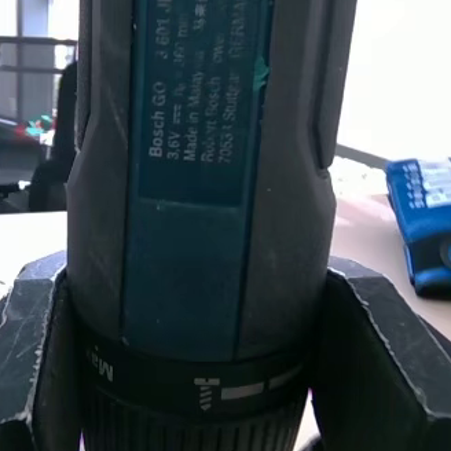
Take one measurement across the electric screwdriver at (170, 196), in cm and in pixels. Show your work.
Physical span ≈ 3.4 cm
Endpoints: (67, 192), (334, 204)
Span in the image = √((334 - 67)² + (204 - 192)²) = 267 px
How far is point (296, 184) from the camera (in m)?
0.065
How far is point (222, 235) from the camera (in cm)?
6.5
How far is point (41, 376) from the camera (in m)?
0.061
